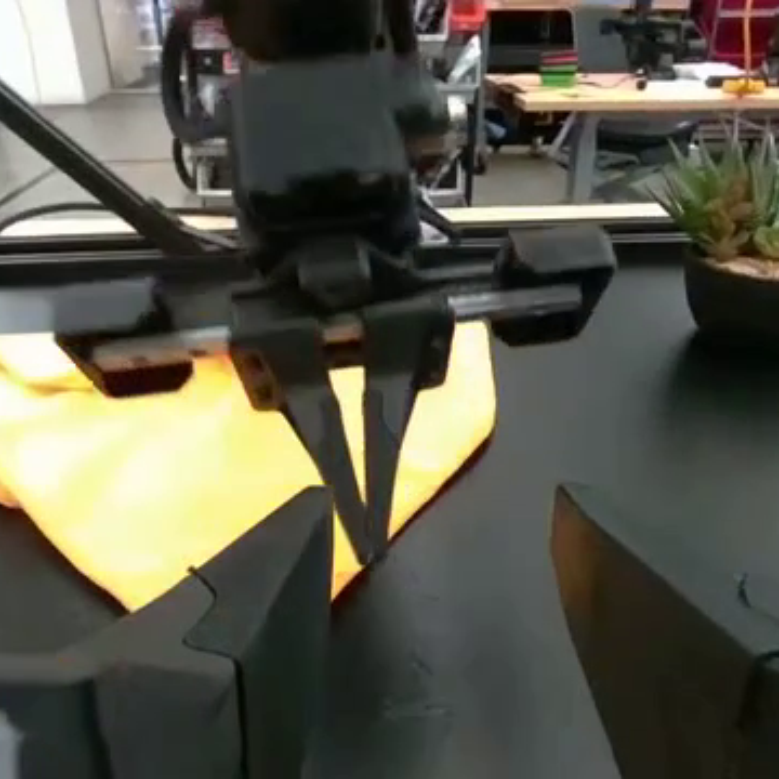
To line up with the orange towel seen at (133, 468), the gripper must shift left.
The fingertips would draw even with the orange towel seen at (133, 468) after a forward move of 7.9 inches.
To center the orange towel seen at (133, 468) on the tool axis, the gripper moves 4.9 inches to the left and 3.7 inches down.
